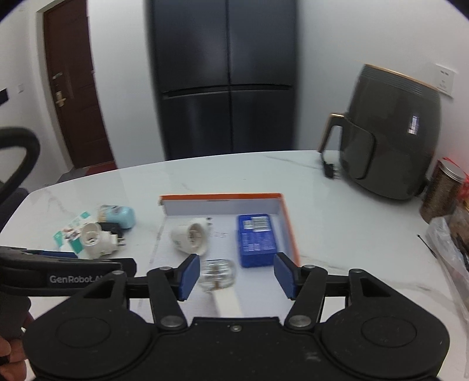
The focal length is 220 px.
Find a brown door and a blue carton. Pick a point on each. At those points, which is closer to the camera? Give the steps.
Brown door: pixel (76, 88), depth ≈ 157.2 cm
Blue carton: pixel (256, 240), depth ≈ 33.0 cm
Comparison: 33.0 < 157.2
Closer: blue carton
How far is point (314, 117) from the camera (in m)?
1.168
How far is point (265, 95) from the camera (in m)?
1.229
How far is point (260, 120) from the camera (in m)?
1.328
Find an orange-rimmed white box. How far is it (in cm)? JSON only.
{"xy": [289, 225], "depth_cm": 33.5}
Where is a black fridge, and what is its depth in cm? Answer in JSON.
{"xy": [222, 76], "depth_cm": 112.8}
